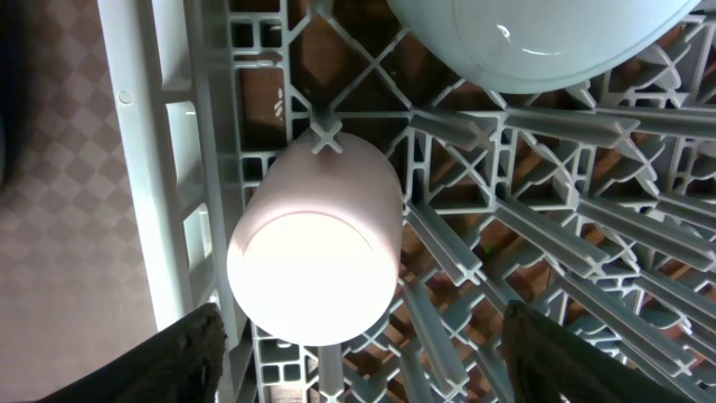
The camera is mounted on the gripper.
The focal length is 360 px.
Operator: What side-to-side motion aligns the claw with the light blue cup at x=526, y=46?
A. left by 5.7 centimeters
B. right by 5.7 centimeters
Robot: B
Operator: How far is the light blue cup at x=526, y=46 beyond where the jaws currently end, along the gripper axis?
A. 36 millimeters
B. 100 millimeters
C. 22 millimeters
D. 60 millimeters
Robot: D
